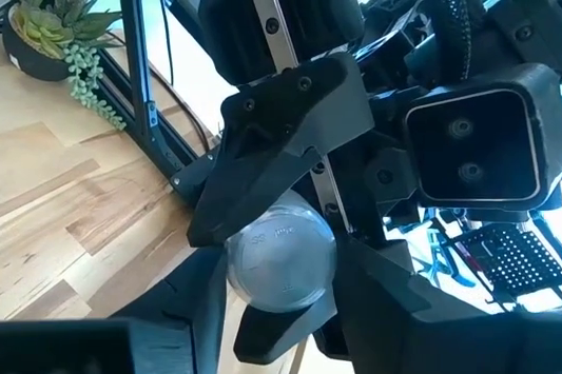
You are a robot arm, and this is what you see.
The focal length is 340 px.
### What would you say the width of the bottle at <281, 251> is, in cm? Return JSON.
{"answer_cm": 3.2}

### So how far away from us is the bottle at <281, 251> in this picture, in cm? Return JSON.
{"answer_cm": 9.6}

